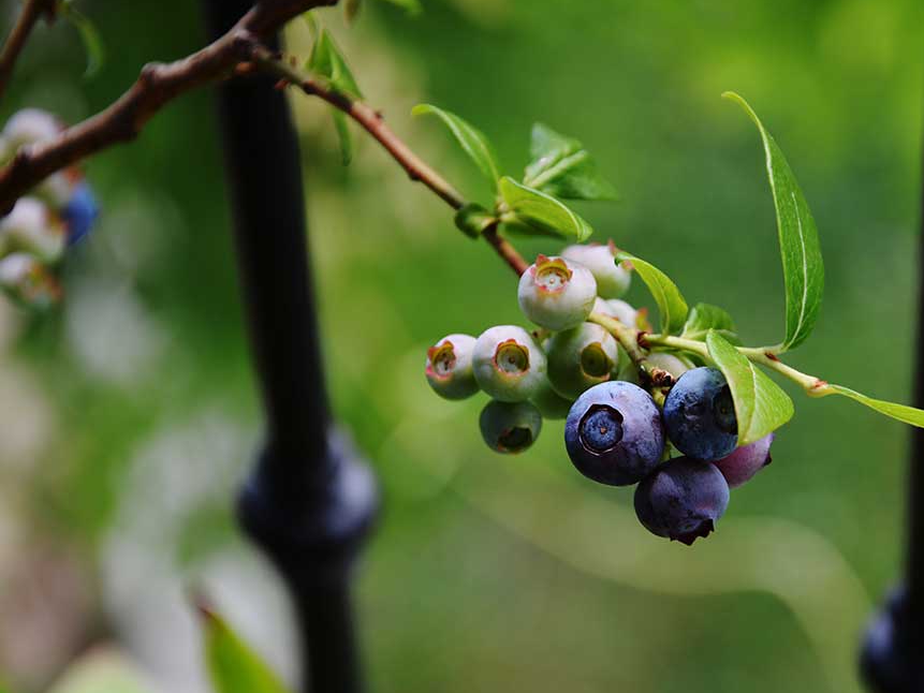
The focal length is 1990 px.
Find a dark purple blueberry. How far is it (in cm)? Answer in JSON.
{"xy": [614, 433], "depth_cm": 27.6}
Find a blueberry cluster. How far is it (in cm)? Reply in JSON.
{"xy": [603, 395], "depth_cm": 27.6}
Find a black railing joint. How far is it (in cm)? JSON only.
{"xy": [310, 511], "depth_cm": 46.7}
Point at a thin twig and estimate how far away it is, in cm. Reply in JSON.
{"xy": [384, 139], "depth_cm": 30.3}
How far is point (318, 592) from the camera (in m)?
0.484
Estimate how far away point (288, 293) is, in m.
0.417
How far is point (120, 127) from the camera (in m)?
0.314
